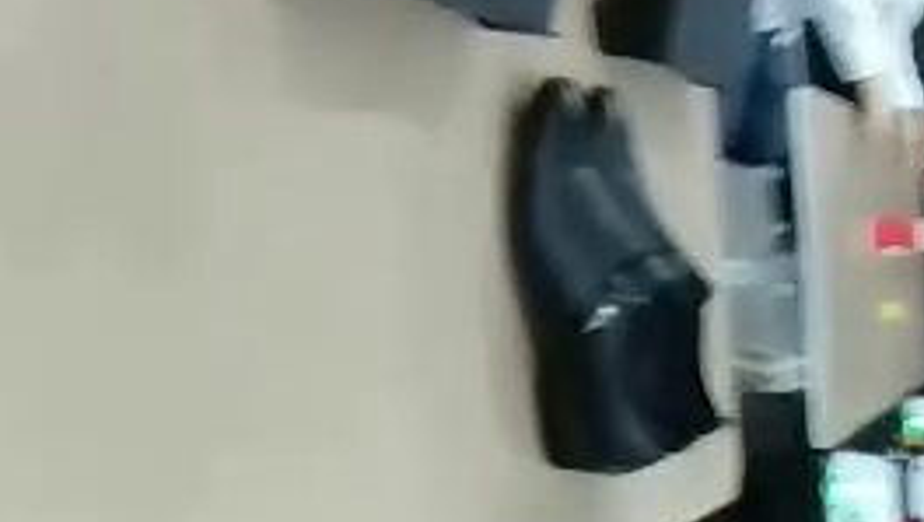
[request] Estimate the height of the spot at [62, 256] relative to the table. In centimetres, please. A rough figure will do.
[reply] 0 cm
